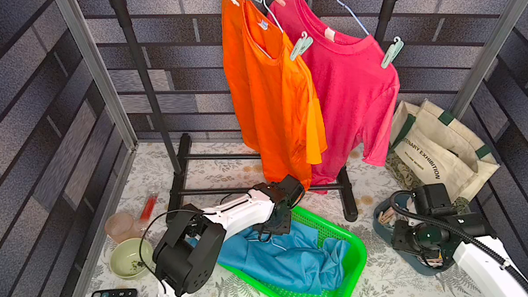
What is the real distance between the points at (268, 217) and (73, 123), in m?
0.642
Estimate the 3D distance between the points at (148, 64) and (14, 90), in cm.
40.4
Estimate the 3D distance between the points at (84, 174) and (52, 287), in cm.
32.2
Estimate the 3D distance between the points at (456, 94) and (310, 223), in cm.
69.7
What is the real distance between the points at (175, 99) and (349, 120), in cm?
62.6
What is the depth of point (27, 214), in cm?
73.7
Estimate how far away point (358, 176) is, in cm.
113.4
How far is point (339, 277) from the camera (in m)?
0.859
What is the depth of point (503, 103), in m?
0.937
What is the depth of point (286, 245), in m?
0.939
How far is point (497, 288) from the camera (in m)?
0.475
